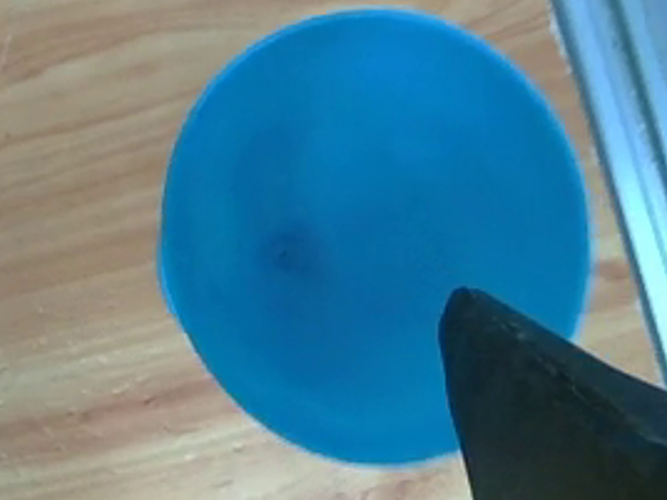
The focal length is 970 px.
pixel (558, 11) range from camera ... 0.38 metres
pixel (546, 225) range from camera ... 0.20 metres
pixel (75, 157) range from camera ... 0.33 metres
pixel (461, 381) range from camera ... 0.15 metres
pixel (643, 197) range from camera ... 0.41 metres
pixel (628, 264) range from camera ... 0.37 metres
